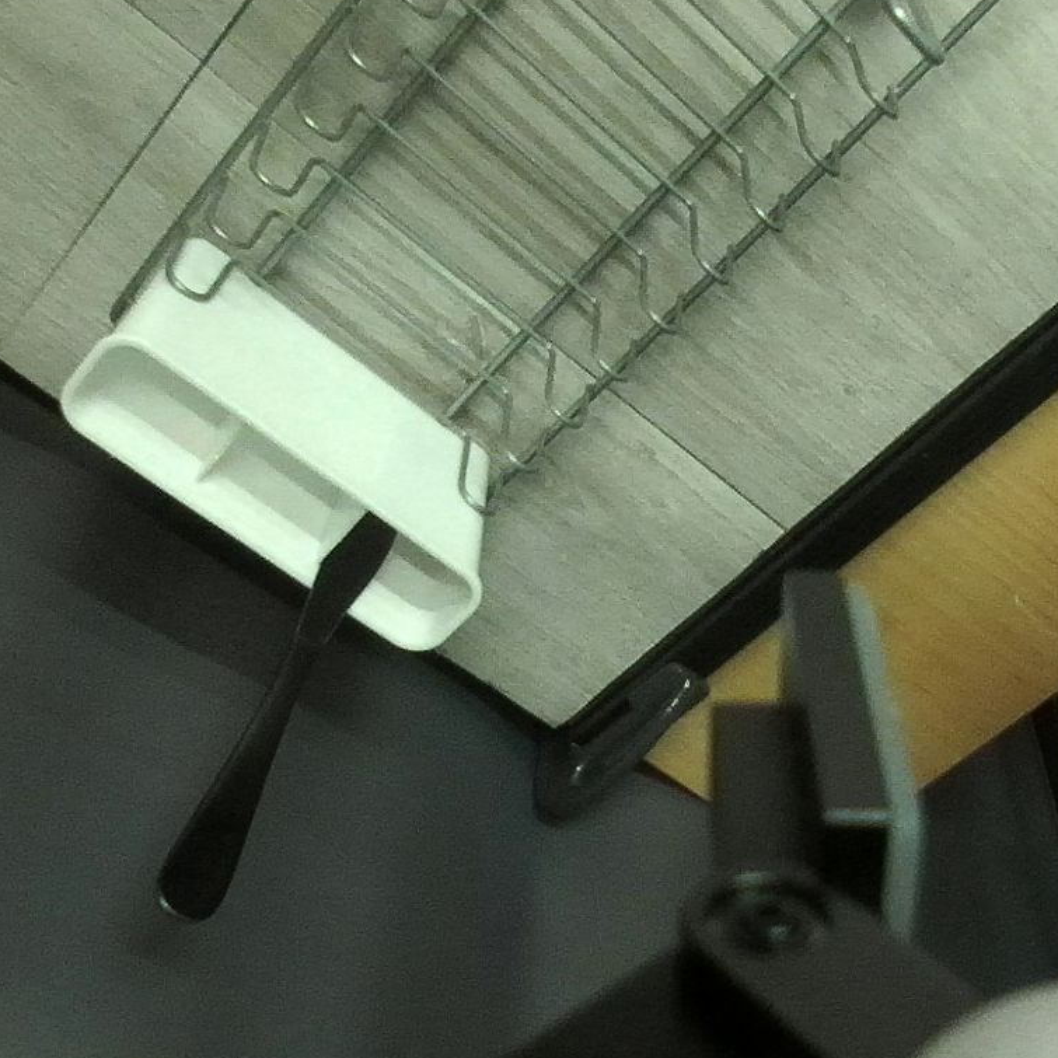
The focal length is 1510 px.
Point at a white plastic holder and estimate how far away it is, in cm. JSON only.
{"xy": [219, 393], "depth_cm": 50.9}
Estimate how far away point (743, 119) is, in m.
0.544
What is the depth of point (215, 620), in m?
0.658
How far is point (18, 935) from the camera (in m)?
0.507
